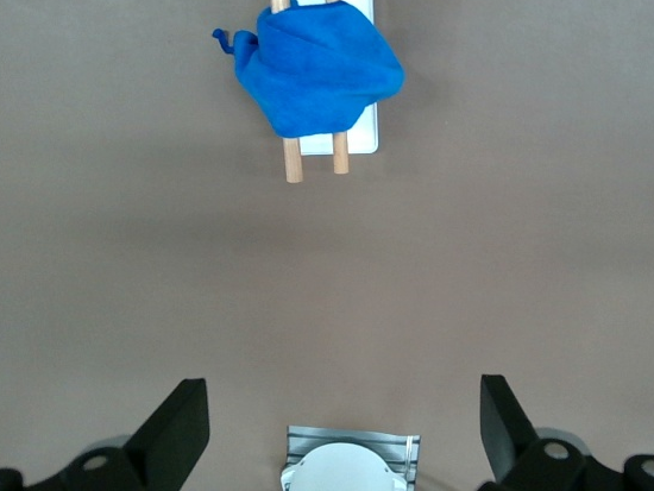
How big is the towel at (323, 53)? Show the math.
Actual span ≈ 13.1 cm
Edges: (254, 97), (371, 23)
Apparent span = √((371 - 254)² + (97 - 23)²) = 138 px
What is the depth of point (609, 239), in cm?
56.3
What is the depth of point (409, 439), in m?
0.67
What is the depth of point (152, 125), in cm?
54.4
